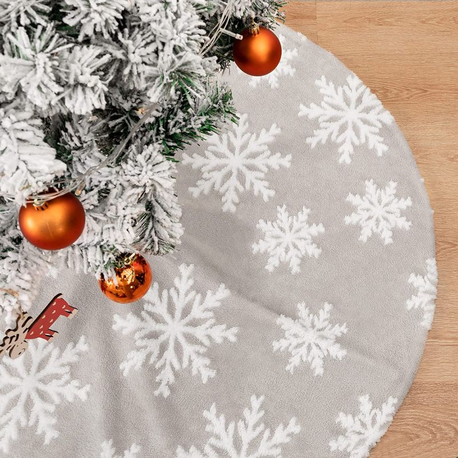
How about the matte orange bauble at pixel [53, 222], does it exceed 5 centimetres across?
Yes
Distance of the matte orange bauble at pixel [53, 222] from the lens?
~74.3 centimetres
